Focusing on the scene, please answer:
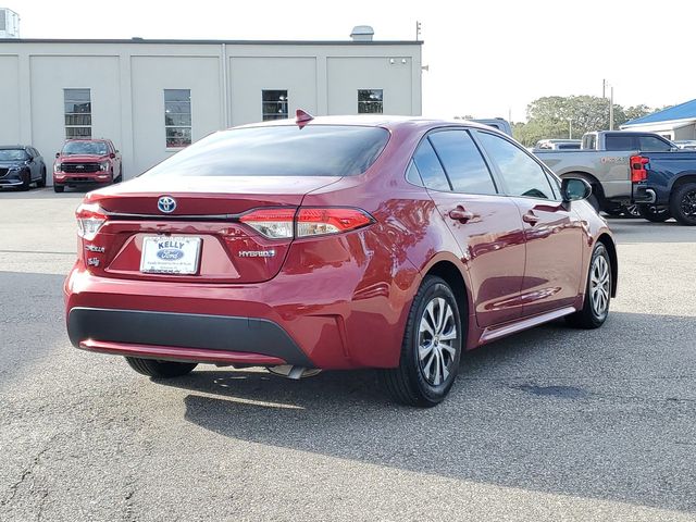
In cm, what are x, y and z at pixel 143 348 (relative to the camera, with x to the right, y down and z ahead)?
(-101, 43, 482)

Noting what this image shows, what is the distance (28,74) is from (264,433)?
36.5 m

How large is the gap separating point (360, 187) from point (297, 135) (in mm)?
898

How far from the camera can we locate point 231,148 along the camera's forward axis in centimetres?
557

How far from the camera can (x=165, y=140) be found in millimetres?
38938

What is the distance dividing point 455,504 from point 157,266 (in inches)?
76.3

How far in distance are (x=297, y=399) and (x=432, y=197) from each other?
4.38ft

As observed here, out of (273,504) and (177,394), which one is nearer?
(273,504)

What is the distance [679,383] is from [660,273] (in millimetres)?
5450

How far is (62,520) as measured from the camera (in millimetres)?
3643

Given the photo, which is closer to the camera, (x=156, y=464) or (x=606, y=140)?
(x=156, y=464)

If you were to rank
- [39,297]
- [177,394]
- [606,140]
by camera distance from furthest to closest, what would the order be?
[606,140]
[39,297]
[177,394]

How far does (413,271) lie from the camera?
4.96 metres

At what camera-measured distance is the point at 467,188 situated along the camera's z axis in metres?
5.80

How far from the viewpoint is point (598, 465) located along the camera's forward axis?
4230 mm

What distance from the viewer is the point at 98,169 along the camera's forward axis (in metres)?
31.9

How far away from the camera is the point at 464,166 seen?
5.90 m

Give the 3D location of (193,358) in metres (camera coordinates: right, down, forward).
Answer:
(-0.75, 0.47, 4.70)

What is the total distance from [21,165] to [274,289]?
3006cm

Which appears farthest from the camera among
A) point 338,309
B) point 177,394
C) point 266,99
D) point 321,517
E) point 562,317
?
point 266,99

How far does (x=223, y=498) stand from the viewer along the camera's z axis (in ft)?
12.6

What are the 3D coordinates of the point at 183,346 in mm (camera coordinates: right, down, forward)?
(-797, 413, 4727)
